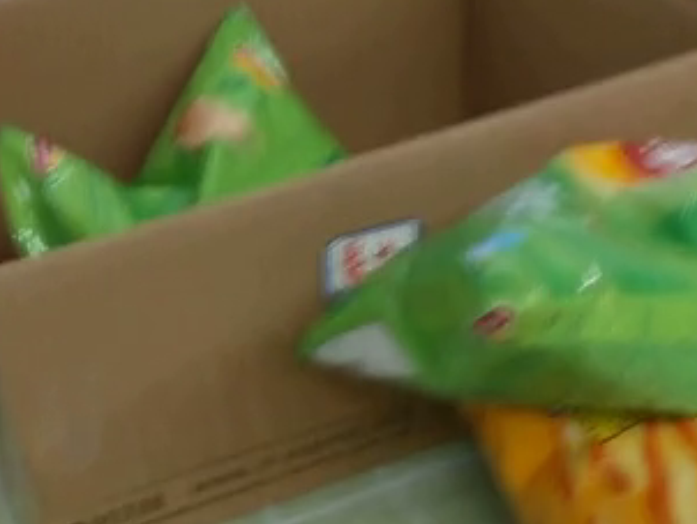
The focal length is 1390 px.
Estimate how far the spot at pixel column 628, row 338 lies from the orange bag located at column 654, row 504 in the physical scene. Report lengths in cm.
6.3 cm
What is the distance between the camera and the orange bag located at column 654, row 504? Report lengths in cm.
44.5 cm
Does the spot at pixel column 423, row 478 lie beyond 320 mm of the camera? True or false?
true
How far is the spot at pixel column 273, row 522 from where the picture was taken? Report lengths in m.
0.555 m
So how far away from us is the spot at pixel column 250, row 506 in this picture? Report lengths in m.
0.553 m
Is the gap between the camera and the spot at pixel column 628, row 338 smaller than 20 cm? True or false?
false
